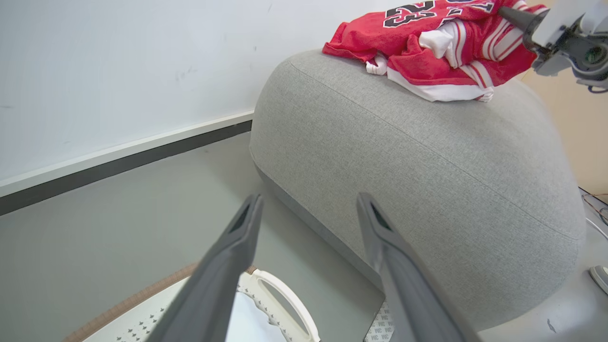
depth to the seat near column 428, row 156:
0.303 m
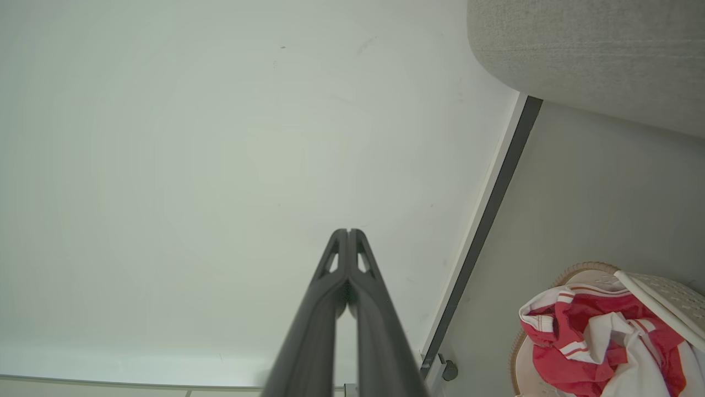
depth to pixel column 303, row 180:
0.678 m
